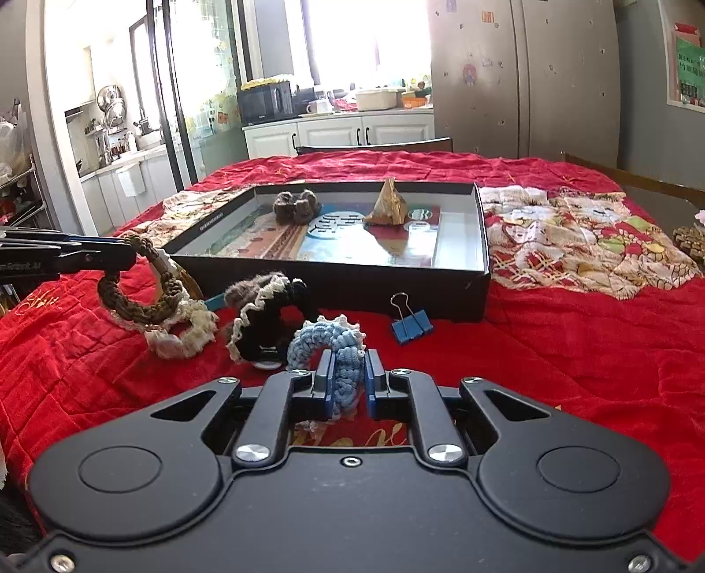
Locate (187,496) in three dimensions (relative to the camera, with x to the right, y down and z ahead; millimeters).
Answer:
(-26, 36, 40)

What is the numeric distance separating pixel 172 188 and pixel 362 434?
279.9 cm

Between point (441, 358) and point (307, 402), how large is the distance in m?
0.138

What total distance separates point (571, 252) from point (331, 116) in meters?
1.888

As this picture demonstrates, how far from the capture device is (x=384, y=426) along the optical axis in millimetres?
163

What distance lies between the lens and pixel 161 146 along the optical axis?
2.349 metres

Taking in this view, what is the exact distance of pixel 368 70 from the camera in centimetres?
206.3

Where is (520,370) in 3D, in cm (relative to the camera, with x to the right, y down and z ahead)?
(10.8, 5.9, 18.3)

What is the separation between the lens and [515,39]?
1.007m

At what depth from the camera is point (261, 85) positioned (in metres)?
1.928

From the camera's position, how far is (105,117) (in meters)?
2.766

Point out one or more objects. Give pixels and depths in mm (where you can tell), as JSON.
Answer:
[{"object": "light blue crocheted ring", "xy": [328, 339]}, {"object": "shallow black box", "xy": [334, 282], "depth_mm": 246}, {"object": "red quilted cloth", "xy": [573, 352], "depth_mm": 185}, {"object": "brown crocheted ring", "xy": [140, 289]}, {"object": "cream frill", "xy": [185, 337], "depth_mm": 221}, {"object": "blue binder clip", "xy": [410, 324], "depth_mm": 227}]

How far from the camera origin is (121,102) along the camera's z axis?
2825 millimetres

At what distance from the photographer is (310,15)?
6.356 ft

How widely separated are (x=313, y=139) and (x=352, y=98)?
41.1 centimetres

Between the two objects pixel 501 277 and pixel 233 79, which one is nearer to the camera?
pixel 501 277

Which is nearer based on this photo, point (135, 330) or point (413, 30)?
point (135, 330)

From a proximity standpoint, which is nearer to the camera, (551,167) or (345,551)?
(345,551)
